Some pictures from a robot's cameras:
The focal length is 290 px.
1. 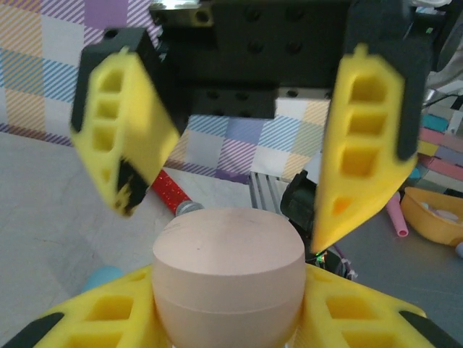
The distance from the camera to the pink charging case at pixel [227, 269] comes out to 6 cm.
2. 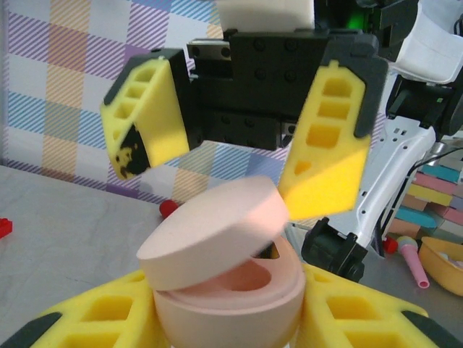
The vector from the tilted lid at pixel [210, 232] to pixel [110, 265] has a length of 45 cm.
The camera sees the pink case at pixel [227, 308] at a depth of 6 cm.
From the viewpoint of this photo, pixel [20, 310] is 34 cm away.
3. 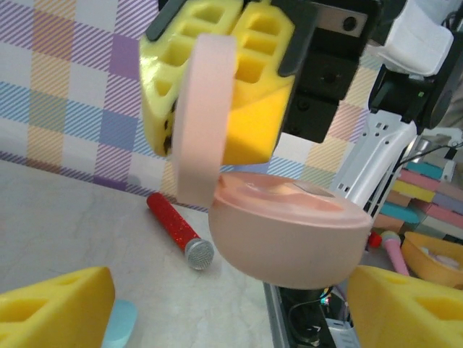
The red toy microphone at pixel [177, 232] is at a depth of 53 cm.
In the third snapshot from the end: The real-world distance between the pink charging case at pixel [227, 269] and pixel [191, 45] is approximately 11 cm.
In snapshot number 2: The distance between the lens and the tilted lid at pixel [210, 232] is 6 cm.
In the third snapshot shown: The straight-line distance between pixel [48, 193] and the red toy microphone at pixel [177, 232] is 29 cm.
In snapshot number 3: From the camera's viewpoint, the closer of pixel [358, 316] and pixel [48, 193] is pixel [358, 316].
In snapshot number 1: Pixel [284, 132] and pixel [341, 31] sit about 62 cm from each other.
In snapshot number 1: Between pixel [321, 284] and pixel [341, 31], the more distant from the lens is pixel [341, 31].
